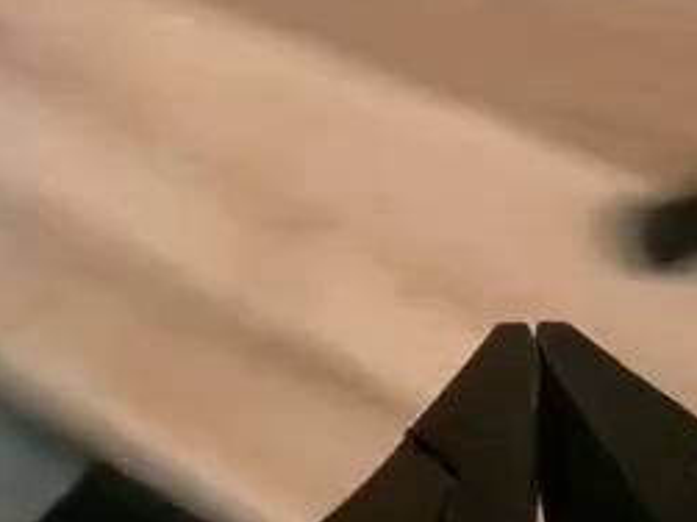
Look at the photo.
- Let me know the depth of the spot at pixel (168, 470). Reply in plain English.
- The spot at pixel (168, 470) sits 351 millimetres from the camera.
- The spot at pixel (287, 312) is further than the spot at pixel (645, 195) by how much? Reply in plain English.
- From the camera, the spot at pixel (287, 312) is more distant than the spot at pixel (645, 195) by 85 millimetres.
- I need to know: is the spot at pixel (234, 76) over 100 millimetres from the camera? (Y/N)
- Y.
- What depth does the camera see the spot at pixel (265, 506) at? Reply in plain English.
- Along the camera's viewing axis, the spot at pixel (265, 506) is 326 millimetres out.
